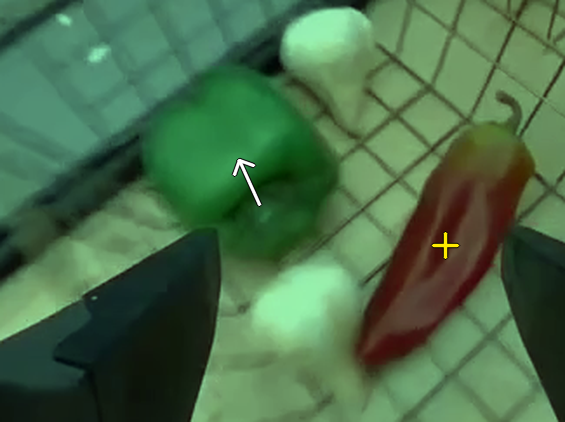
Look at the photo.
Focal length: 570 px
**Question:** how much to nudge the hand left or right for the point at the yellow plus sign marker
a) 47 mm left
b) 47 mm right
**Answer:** b

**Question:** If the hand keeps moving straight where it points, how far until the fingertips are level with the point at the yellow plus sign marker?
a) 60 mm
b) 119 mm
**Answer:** b

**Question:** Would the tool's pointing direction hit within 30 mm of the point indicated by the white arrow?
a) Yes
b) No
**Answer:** b

